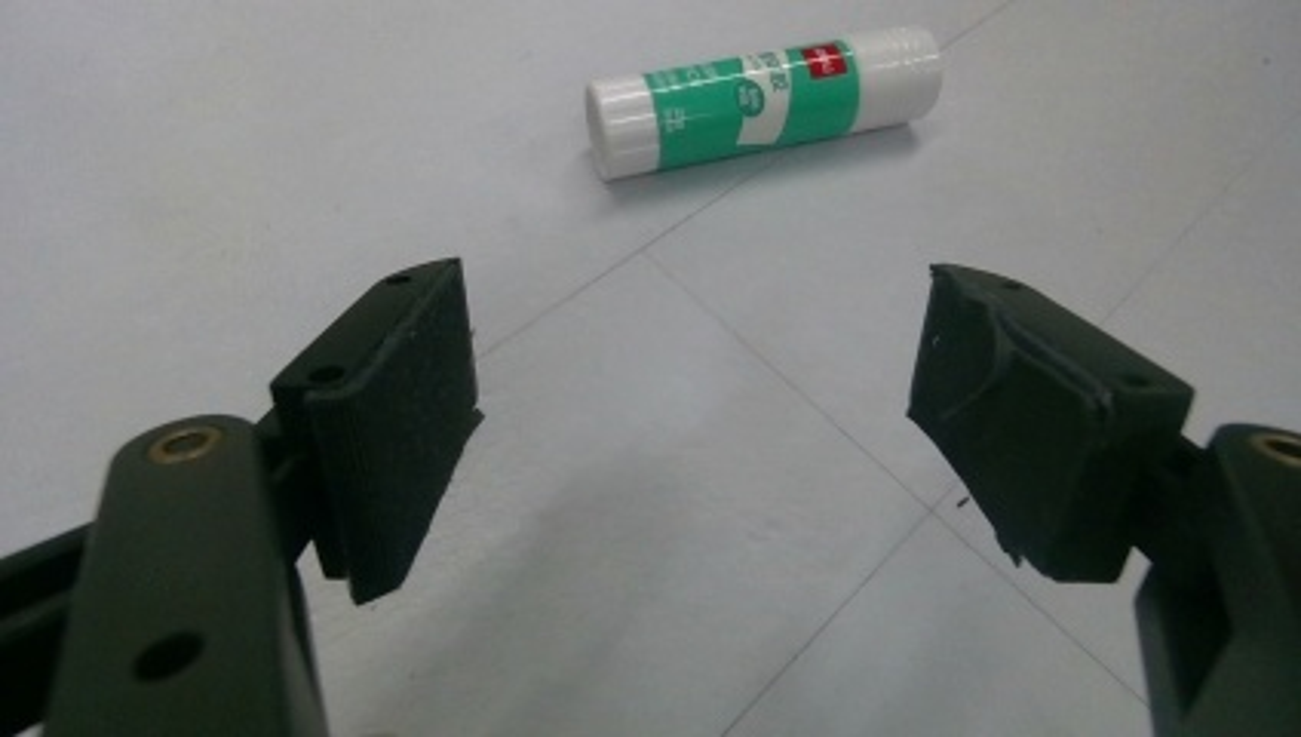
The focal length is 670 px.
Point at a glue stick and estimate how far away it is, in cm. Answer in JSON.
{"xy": [679, 115], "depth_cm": 17.0}
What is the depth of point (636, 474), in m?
0.14
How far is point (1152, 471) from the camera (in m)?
0.07
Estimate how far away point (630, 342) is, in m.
0.16
